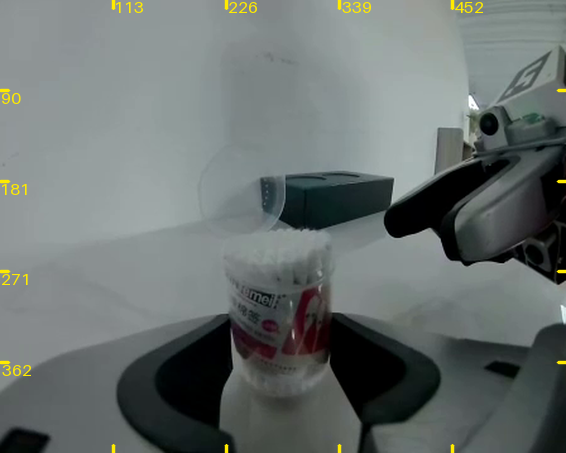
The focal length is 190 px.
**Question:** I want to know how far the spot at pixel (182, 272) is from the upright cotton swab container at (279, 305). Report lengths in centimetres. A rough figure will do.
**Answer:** 17 cm

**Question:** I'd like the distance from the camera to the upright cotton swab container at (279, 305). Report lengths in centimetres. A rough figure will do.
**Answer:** 7 cm

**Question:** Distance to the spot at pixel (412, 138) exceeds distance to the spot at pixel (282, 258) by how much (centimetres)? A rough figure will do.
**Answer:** 56 cm

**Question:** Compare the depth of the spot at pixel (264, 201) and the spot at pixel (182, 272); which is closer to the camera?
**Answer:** the spot at pixel (182, 272)

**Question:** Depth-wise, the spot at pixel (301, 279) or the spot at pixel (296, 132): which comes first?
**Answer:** the spot at pixel (301, 279)

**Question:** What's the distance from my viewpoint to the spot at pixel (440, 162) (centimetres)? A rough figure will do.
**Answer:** 80 cm

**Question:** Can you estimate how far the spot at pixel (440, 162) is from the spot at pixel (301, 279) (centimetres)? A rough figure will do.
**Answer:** 115 cm

